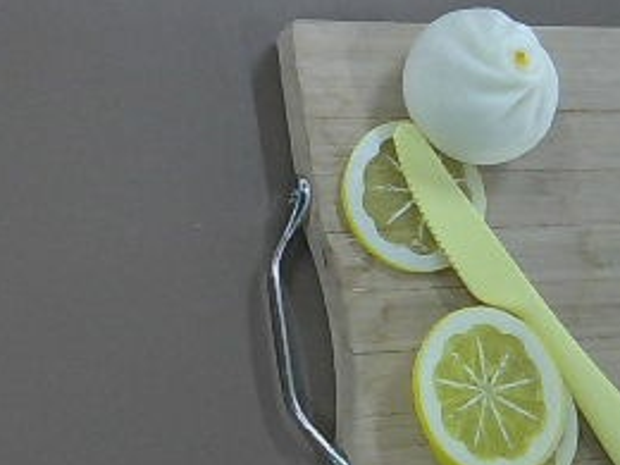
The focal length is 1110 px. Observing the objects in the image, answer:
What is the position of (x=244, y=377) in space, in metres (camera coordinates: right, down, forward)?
(-0.023, 0.051, 0.389)

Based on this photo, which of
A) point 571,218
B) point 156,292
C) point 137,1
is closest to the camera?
point 156,292

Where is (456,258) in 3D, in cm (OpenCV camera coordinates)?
(5.2, 0.9, 40.9)

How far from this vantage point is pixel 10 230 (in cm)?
36.9

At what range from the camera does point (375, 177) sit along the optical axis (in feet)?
1.35

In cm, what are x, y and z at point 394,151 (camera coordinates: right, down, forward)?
(3.1, -3.0, 41.7)

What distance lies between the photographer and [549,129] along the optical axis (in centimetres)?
45.5

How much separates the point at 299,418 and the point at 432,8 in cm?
18.4

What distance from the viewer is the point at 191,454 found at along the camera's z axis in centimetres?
37.4

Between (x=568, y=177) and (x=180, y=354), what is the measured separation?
0.17 meters

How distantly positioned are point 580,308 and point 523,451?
7.1cm

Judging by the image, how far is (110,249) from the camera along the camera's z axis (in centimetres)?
38.2

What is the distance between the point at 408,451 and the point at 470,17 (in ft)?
0.52

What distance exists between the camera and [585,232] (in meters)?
0.45

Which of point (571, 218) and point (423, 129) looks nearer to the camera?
point (423, 129)

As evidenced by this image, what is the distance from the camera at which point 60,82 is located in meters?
0.39

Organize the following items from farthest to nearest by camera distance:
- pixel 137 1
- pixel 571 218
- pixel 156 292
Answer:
pixel 571 218 > pixel 137 1 > pixel 156 292

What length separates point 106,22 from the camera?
406mm

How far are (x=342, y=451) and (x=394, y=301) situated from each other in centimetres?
5.7

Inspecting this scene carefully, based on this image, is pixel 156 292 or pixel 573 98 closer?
pixel 156 292

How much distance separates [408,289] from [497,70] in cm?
8.4

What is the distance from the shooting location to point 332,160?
0.41 metres
